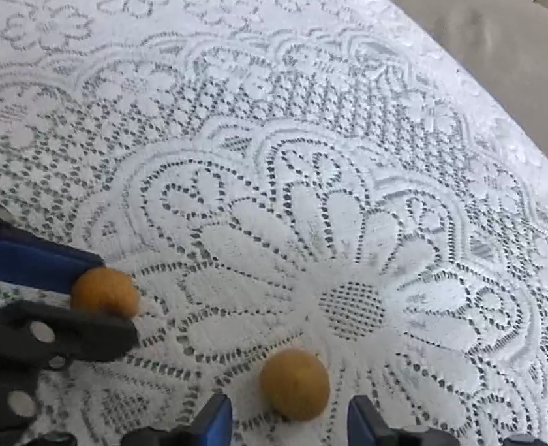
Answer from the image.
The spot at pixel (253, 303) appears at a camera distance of 8 in.
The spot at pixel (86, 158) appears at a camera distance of 9 in.
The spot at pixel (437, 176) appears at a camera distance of 12 in.
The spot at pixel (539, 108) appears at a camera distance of 18 in.
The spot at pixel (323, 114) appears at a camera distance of 12 in.
